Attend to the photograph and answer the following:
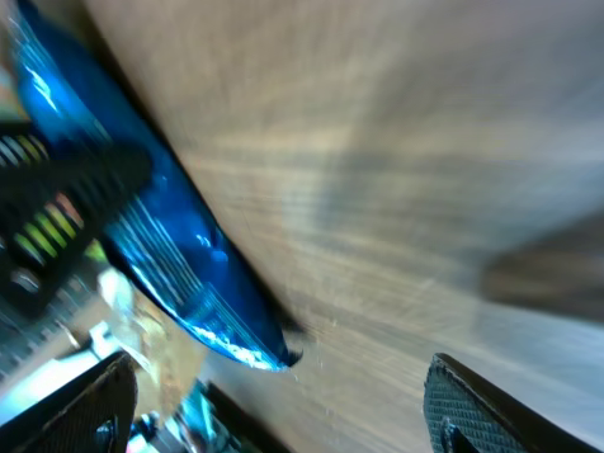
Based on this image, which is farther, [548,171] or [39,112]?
[39,112]

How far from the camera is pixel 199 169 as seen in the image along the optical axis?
0.173m

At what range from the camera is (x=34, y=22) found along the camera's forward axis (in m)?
0.151

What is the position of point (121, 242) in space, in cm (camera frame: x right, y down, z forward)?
(-8.3, 0.8, 18.4)

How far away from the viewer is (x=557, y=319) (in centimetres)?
9.2

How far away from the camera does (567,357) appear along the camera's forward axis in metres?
0.097

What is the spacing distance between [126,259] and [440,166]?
153mm

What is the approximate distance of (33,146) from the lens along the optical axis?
17.4cm

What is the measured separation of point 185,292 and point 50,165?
8.0 cm

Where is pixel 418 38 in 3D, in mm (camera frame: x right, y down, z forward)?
(21, -34, 76)

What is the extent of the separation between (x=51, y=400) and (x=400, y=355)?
113 millimetres

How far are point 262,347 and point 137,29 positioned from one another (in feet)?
0.470

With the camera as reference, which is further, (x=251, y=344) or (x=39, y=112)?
(x=251, y=344)

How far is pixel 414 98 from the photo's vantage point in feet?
0.275

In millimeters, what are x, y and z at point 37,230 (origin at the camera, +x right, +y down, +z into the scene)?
(-98, 1, 145)

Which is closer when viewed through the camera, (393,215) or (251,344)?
(393,215)

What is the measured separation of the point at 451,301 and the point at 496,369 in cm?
2.4

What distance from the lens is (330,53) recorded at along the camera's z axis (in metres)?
0.091

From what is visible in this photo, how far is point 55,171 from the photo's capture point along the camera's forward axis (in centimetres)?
14.5

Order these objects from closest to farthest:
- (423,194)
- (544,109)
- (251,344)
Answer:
(544,109), (423,194), (251,344)

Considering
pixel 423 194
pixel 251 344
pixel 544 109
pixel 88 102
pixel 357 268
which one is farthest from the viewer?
pixel 251 344

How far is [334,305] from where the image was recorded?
0.160 m

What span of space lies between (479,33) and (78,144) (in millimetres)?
156
